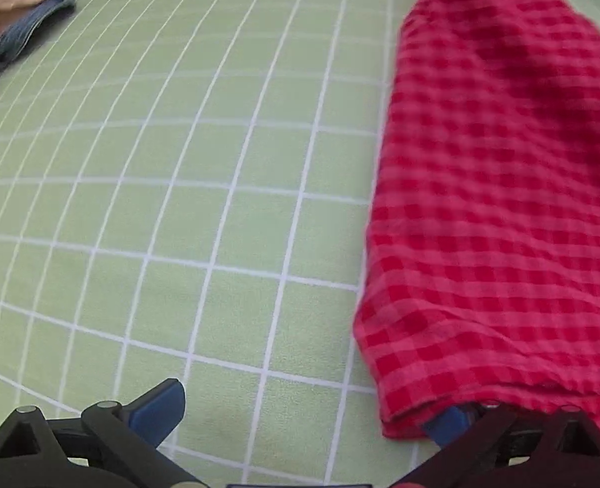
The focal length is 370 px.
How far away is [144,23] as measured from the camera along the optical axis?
29.7 centimetres

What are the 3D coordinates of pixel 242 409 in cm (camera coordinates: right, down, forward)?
(-2.8, 8.0, 16.9)

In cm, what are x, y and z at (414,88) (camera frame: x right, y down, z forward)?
(7.2, -10.2, 22.0)

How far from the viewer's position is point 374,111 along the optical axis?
0.230 meters

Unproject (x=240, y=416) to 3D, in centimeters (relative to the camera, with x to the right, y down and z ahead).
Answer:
(-2.9, 8.3, 16.8)

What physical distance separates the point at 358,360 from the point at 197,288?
0.301 ft

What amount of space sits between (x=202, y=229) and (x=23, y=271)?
0.139m

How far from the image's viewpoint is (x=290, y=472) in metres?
0.156

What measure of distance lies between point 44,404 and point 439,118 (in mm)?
298

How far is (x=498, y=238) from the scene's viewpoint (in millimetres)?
180

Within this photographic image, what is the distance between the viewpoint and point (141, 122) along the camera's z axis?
0.243 metres

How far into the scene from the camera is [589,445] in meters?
0.062

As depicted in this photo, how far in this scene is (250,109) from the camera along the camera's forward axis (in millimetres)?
237

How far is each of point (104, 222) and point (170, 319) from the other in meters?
0.082

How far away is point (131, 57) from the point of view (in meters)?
0.277

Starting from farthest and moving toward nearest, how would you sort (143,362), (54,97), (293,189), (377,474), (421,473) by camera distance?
1. (54,97)
2. (293,189)
3. (143,362)
4. (377,474)
5. (421,473)

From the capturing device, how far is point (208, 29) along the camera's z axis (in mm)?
279

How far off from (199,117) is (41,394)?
8.12 inches

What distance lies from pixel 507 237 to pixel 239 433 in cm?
17.3

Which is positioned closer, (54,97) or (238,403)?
(238,403)

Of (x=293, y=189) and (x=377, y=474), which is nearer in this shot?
(x=377, y=474)

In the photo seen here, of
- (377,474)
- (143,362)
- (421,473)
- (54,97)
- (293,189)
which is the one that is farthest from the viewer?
(54,97)

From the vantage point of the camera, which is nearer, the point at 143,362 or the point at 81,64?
the point at 143,362
